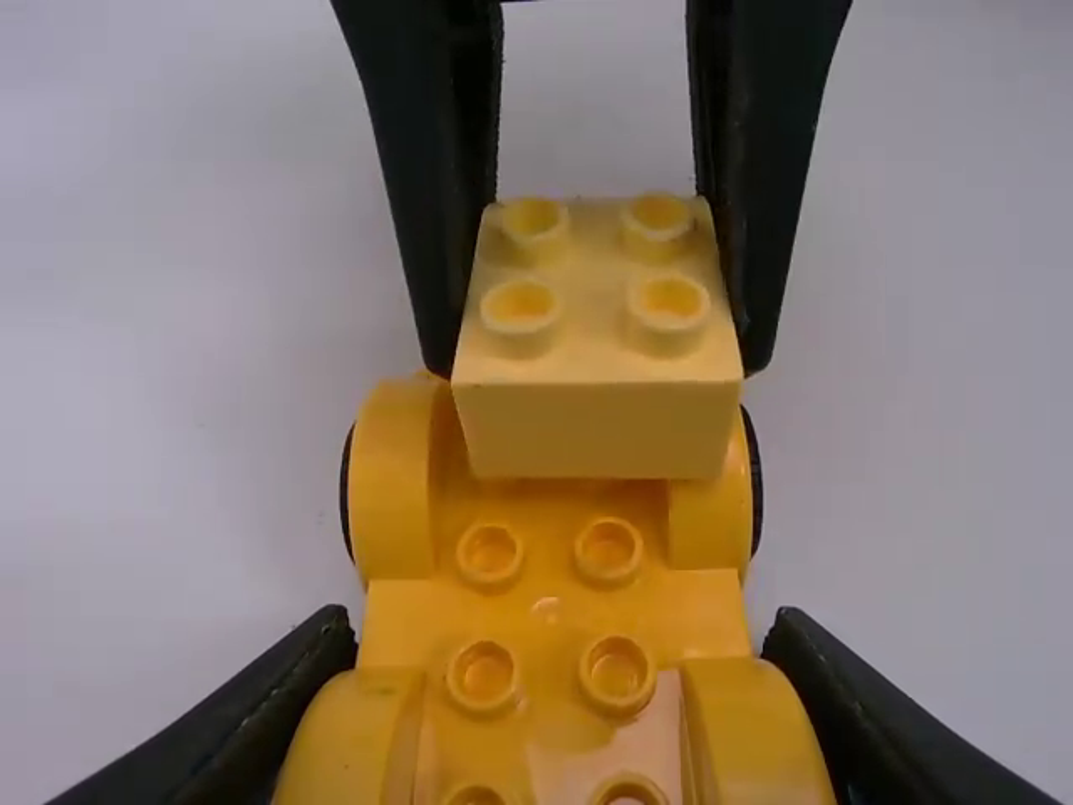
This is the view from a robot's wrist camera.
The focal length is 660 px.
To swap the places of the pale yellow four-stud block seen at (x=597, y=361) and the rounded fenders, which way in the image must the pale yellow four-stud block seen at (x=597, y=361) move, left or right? left
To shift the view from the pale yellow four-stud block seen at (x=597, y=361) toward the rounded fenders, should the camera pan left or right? left
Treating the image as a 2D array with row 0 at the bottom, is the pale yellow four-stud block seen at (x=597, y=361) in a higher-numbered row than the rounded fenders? yes
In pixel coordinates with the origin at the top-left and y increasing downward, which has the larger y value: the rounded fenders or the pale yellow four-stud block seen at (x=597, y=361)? the rounded fenders
